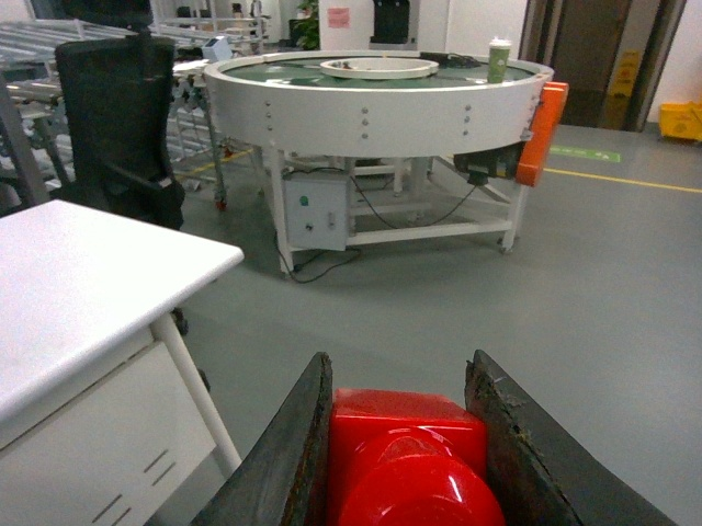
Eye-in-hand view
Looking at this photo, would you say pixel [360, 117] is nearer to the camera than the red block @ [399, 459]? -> No
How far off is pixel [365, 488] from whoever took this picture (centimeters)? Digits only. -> 6.7
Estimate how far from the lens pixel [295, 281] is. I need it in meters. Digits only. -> 2.053
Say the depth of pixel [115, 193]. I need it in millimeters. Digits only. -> 1445
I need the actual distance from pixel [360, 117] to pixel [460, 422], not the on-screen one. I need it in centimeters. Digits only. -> 160.5
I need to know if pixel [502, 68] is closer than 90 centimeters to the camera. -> No
